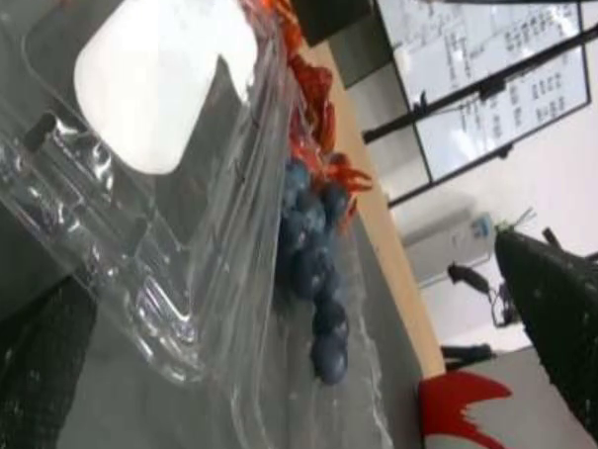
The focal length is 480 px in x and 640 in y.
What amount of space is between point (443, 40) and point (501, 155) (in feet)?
2.205

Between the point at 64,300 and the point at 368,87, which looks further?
the point at 368,87

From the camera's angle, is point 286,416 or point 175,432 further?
point 286,416

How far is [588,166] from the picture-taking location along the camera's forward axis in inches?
113.41

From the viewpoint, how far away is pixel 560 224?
305.4 centimetres

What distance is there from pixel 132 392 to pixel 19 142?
0.061m

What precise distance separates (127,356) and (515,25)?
8.720ft

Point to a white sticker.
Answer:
[158,85]

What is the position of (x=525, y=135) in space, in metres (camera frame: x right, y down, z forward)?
(1.230, -0.365, 2.753)

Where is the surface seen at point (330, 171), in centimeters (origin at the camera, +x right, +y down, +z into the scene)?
(2.2, -2.9, 36.0)

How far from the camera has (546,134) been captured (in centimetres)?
281.8

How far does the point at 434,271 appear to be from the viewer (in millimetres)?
3251

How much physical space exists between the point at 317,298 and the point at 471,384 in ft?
1.180

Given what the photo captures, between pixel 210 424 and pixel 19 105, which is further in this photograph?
pixel 210 424

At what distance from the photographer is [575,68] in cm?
254.9

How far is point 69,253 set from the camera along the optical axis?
12.5cm

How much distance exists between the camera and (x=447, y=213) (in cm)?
310.6

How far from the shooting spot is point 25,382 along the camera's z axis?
0.079m
